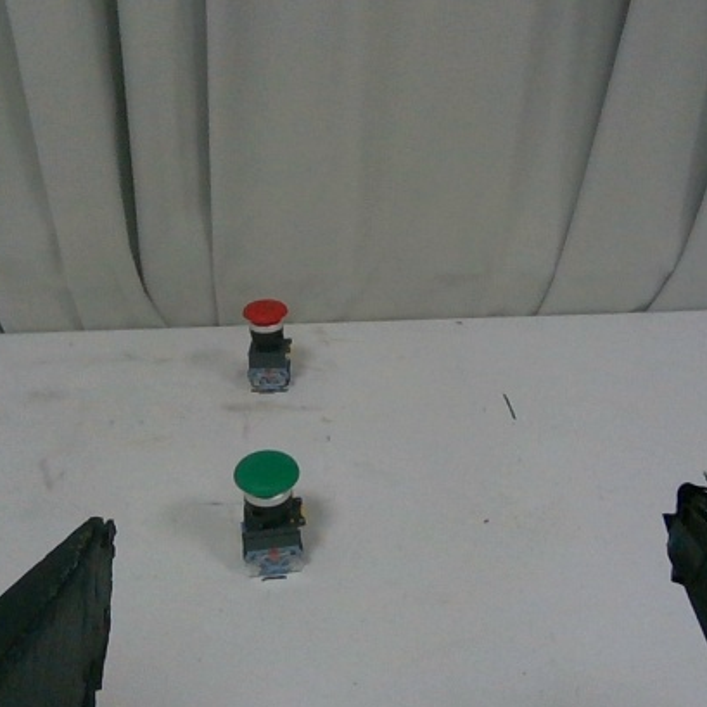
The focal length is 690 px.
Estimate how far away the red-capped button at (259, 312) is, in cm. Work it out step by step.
Real size ≈ 3.7 cm
Opposite edges: (242, 312), (286, 312)
Size in the image = 286 - 242 = 44 px
Distance from the camera = focal length * real size / size in the image = 690 * 3.7 / 44 = 58.0 cm
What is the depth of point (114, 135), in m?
0.599
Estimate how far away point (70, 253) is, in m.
0.665
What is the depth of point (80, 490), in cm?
51.4
